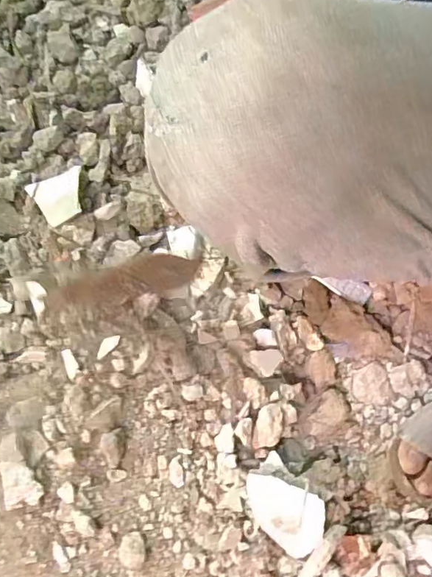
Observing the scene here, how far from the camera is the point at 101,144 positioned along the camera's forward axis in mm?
604

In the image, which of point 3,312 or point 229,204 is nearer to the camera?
point 229,204

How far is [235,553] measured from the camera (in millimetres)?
466

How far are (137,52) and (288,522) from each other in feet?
2.000

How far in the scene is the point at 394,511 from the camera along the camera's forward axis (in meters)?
0.514

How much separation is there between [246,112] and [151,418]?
0.400 metres

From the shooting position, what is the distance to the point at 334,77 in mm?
178

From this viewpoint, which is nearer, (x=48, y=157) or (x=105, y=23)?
(x=48, y=157)

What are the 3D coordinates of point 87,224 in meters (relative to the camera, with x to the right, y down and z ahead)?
(-0.147, -0.072, 0.557)

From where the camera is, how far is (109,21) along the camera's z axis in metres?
0.685

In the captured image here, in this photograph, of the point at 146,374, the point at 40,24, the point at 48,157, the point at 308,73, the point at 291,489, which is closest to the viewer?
the point at 308,73

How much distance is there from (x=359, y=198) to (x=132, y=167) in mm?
455

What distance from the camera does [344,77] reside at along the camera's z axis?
0.179m

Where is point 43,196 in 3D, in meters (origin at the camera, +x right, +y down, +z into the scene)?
(-0.202, -0.107, 0.575)

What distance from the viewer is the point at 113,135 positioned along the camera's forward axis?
1.983ft

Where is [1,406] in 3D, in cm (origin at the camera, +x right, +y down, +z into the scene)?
(-22.2, 12.2, 50.0)

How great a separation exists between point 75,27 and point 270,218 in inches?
24.61

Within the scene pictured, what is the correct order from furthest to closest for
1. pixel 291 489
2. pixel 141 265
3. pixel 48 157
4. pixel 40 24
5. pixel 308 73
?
1. pixel 40 24
2. pixel 48 157
3. pixel 291 489
4. pixel 141 265
5. pixel 308 73

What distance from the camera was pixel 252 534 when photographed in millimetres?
473

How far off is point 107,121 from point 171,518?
0.471m

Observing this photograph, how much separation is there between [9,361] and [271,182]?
16.82 inches

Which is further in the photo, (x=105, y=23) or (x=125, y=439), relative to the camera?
(x=105, y=23)

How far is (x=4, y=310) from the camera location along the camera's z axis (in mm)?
525
